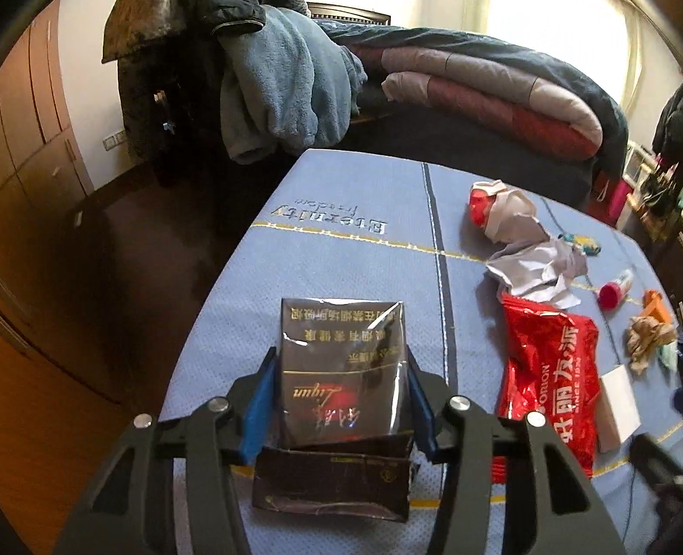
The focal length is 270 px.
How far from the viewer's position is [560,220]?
24.5 centimetres

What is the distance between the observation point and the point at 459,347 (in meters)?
0.138

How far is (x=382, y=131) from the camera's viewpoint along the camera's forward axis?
68.2cm

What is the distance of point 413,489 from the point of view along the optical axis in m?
0.089

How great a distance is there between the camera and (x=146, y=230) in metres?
1.011

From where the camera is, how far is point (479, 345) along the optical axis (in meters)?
0.138

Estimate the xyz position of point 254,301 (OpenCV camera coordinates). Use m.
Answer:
(-0.051, 0.014, 0.154)

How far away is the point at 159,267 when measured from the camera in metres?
0.869

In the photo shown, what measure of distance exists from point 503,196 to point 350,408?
0.179m

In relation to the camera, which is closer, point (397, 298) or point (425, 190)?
point (397, 298)

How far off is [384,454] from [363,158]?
287 mm

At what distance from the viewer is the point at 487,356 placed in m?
0.134

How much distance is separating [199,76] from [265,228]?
1.425 ft

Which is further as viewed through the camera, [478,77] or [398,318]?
[478,77]

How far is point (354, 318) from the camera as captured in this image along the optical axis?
0.369ft

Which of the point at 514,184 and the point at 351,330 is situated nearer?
the point at 351,330

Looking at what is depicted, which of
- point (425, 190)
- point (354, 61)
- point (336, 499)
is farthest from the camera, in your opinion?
point (354, 61)

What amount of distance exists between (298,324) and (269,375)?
0.025 m

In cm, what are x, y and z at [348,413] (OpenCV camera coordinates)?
(0.3, 5.1, 9.3)

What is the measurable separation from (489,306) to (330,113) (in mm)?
491

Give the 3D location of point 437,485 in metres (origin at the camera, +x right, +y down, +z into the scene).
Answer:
(0.044, 0.094, 0.089)

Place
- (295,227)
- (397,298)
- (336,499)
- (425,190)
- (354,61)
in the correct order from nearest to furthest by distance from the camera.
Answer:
1. (336,499)
2. (397,298)
3. (295,227)
4. (425,190)
5. (354,61)

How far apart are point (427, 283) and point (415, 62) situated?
0.660 meters
